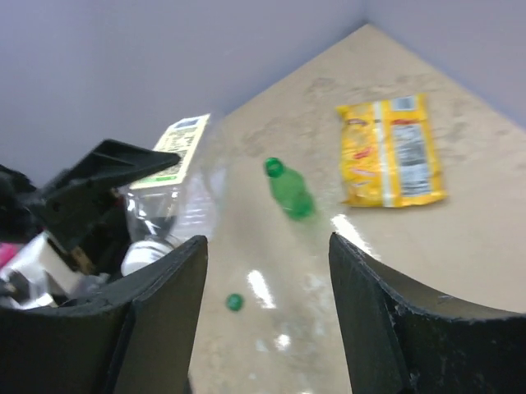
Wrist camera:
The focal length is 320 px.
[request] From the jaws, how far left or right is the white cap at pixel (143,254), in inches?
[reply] Approximately 4.0 in left.
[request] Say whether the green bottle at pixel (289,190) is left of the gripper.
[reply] no
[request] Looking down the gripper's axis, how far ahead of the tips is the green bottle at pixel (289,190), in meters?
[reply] Approximately 0.272 m.
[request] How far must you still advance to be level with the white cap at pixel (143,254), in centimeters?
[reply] About 5.3 cm along the axis.
